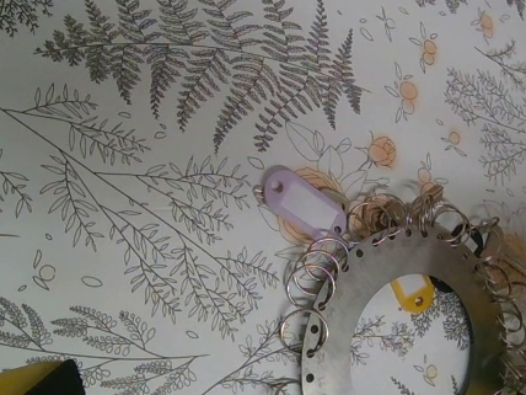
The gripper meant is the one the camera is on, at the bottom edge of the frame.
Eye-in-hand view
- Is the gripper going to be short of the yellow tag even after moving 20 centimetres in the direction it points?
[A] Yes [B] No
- B
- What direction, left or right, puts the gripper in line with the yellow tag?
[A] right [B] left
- A
